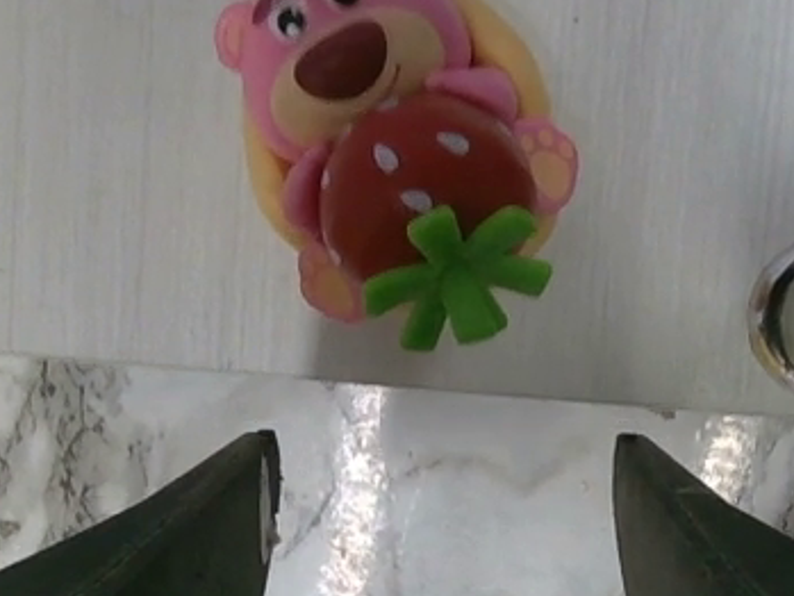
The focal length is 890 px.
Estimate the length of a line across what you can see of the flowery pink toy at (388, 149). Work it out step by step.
Actual size ~ 5.0 cm
Edge pixels: (265, 210), (539, 77)
Size in pixels = sqrt((539 - 265)**2 + (210 - 77)**2) = 305 px
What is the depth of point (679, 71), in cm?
16.3
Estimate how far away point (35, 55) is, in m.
0.168
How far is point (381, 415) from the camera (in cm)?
23.9
